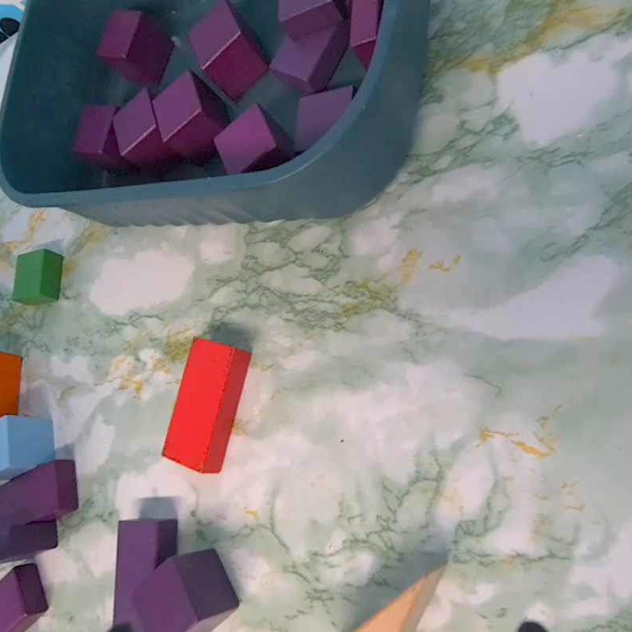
Does the purple cube at pixel x=230, y=59 measure less than 2.5 inches from side to side? Write 1 for yes and 0 for no.
1
distance from camera to the purple cube at pixel x=230, y=59?
11.3 inches.
